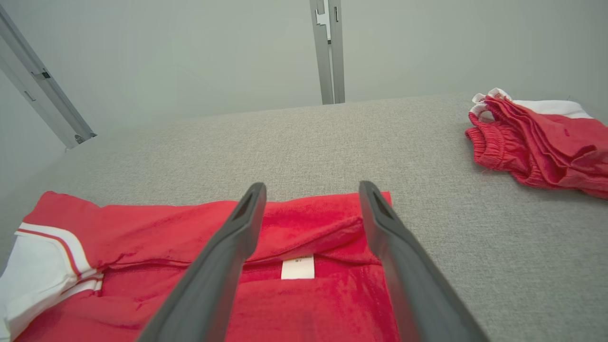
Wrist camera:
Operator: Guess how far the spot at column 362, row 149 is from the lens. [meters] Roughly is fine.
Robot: 0.31 meters.
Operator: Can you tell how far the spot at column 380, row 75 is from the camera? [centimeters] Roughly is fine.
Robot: 69 centimeters.
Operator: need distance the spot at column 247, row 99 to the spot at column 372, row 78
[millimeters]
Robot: 402 millimeters.
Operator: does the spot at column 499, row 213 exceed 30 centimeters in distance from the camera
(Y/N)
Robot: N.
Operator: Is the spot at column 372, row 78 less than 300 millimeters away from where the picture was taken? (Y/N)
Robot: N.
